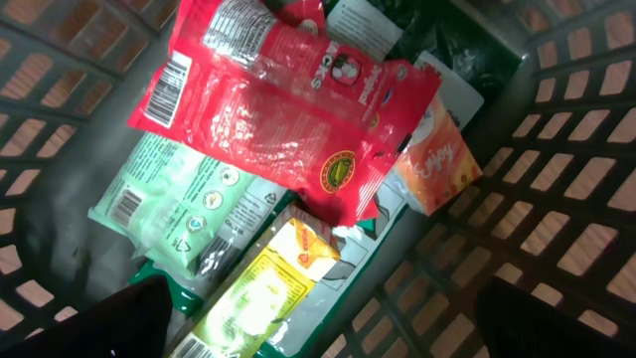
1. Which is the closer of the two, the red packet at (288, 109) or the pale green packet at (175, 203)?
red packet
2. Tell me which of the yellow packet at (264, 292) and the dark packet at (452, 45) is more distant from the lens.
dark packet
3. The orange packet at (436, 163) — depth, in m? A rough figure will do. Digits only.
0.21
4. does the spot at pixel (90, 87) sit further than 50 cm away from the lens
No
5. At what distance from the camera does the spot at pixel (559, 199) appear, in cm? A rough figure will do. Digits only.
17
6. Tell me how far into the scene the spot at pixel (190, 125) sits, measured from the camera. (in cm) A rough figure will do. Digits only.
19
